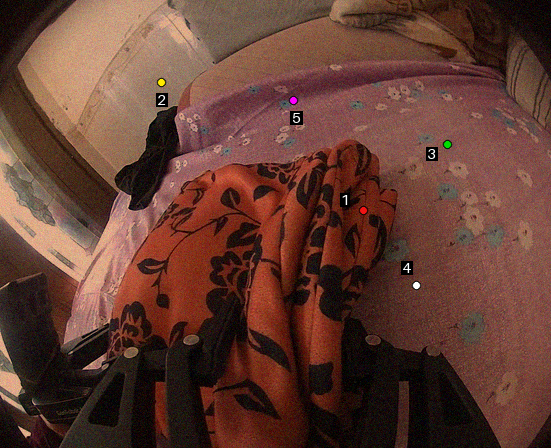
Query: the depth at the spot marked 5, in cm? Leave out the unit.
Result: 35.6
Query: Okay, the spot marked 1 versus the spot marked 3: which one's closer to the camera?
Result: spot marked 1
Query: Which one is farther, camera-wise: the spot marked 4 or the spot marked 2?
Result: spot marked 2
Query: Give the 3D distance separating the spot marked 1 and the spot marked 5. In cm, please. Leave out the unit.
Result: 36.1
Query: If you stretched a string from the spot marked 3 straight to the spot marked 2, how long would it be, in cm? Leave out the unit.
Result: 185.6
